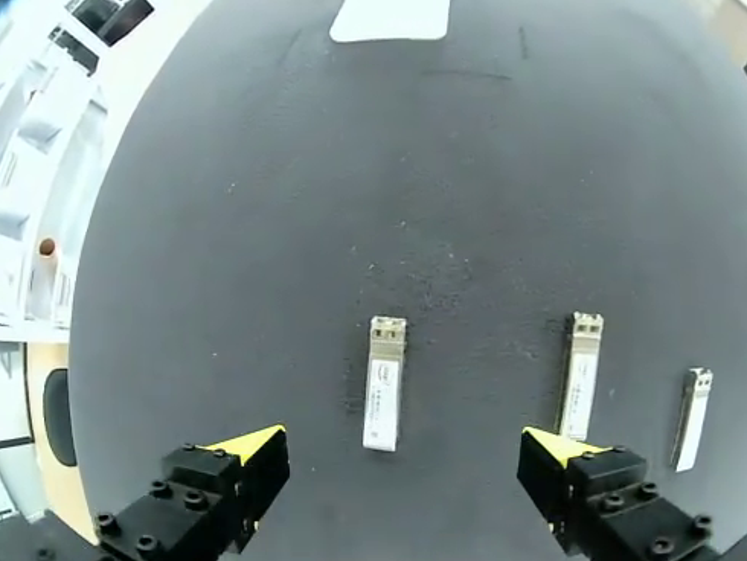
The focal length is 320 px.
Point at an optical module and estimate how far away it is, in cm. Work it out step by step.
Position in the image: (386, 383)
Opposite edges: (379, 451), (389, 317)
Size in pixels = √((389 − 379)² + (451 − 317)²) = 134 px
Real size ≈ 5.7 cm
Depth = focal length × real size ÷ size in pixels = 320 × 5.7 ÷ 134 = 13.6 cm
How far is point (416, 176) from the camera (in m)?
0.142
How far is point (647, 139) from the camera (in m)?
0.131
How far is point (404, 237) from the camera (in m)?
0.139
